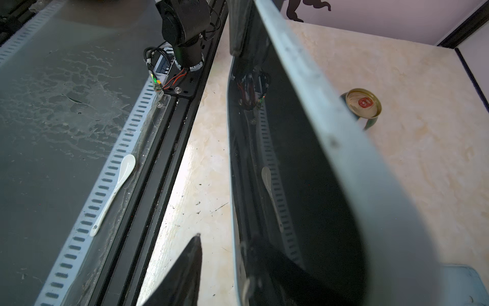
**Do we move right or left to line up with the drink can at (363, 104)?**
Right.

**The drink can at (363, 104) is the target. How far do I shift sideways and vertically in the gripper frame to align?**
198 mm to the right; 21 mm up.

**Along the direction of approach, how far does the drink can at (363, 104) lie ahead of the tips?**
Around 198 mm.

